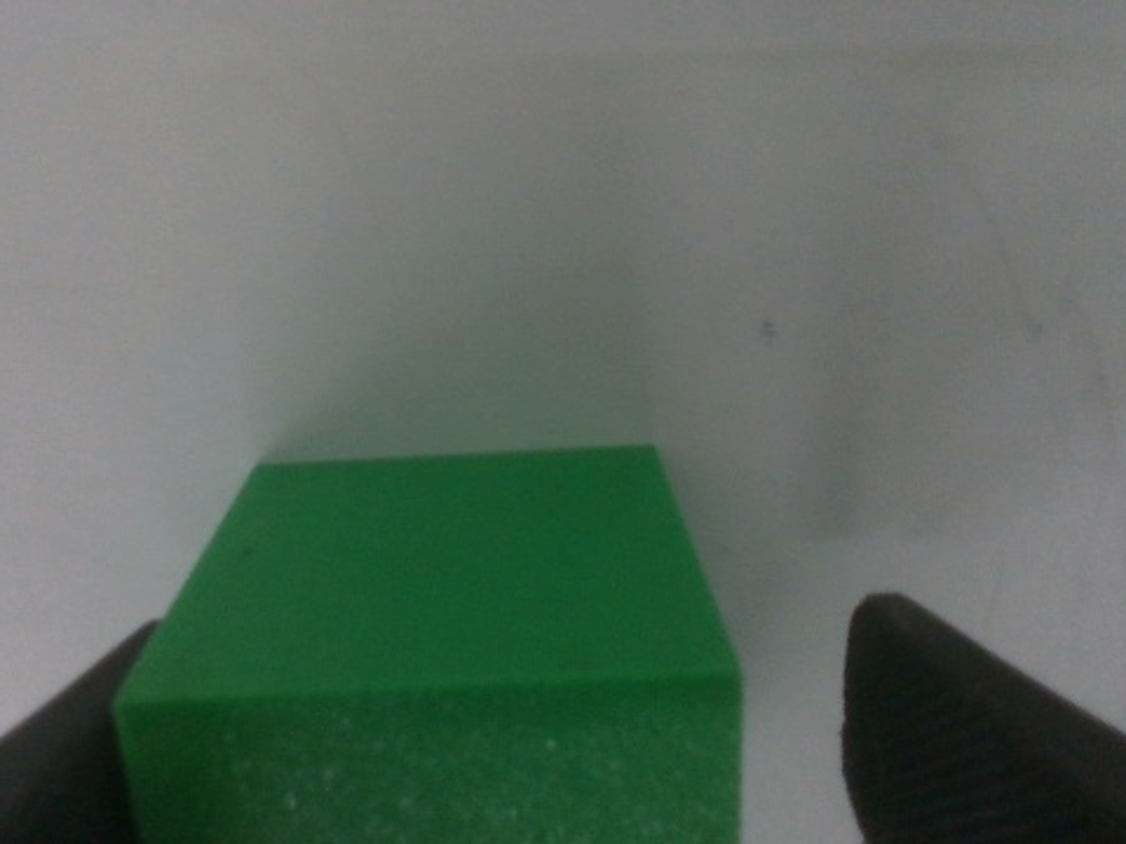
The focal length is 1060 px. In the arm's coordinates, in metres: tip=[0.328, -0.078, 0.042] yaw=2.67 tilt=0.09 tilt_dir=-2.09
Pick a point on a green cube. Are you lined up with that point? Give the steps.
Green cube: at (451, 634)
Where the gripper would land: (538, 610)
Offset right in the picture ≈ -0.008 m
Offset up in the picture ≈ 0.018 m (measured in the arm's xy plane; from this camera angle, the point appears below the landing spot)
Picture right, in the arm's axes = (cos(yaw), sin(yaw)) = (cos(2.67), sin(2.67)) = (-0.891, 0.454)
Picture up, in the arm's axes = (-sin(yaw), cos(yaw)) = (-0.454, -0.891)
Move = offset right * picture right + offset up * picture up = -0.008 * (-0.891, 0.454) + 0.018 * (-0.454, -0.891) = (-0.001, -0.020) m
Target = tip + move = (0.328, -0.078) + (-0.001, -0.020) = (0.327, -0.098) m
Length of the move = sqrt((-0.001)^2 + (-0.020)^2) = 0.02002 m
Lined up (within 0.02 m)? 0.02002 >= 0.02, so no
